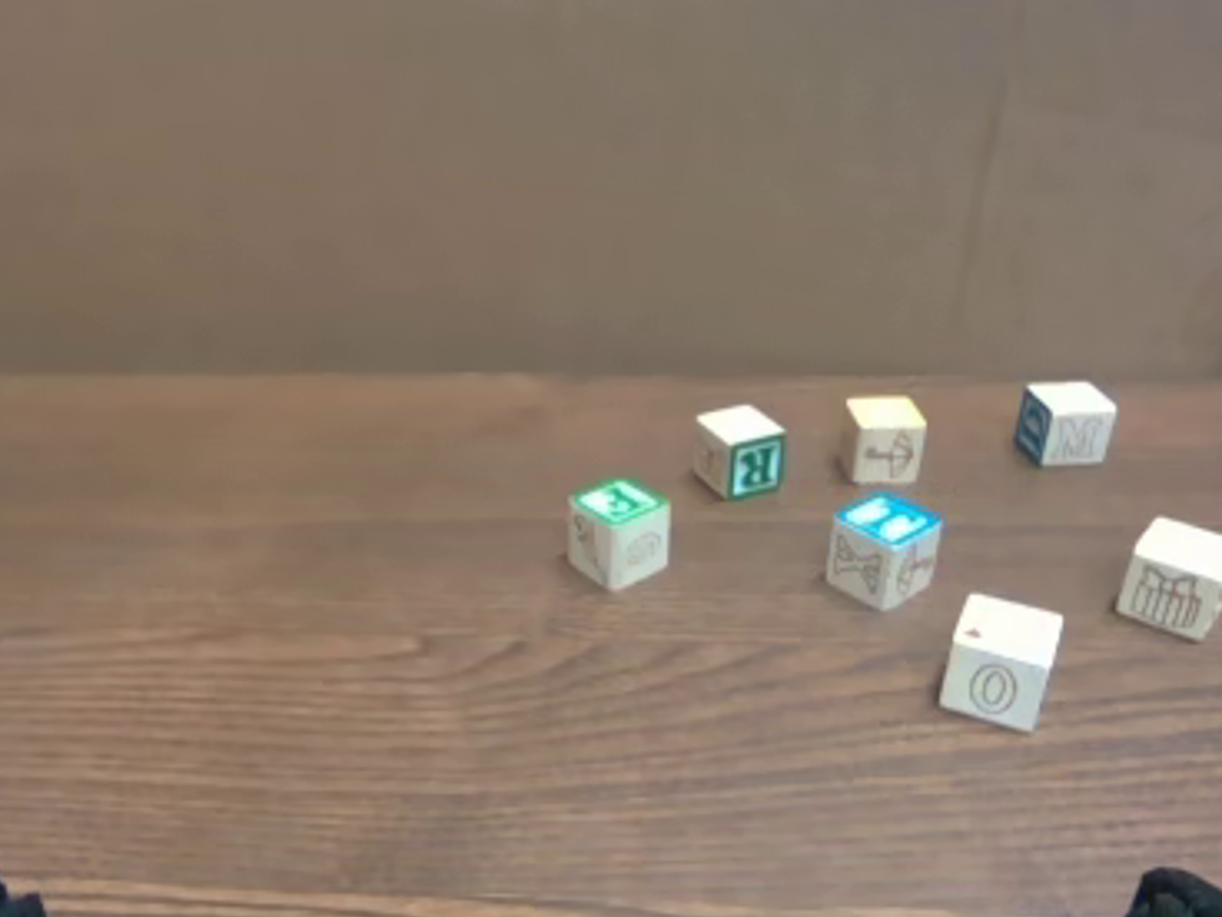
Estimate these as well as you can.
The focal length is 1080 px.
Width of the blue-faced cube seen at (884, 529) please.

3.9 centimeters or so.

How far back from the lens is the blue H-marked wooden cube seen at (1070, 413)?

Estimated at 48.6 centimeters.

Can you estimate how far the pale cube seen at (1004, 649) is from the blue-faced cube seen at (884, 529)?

Best guess: 7.4 centimeters.

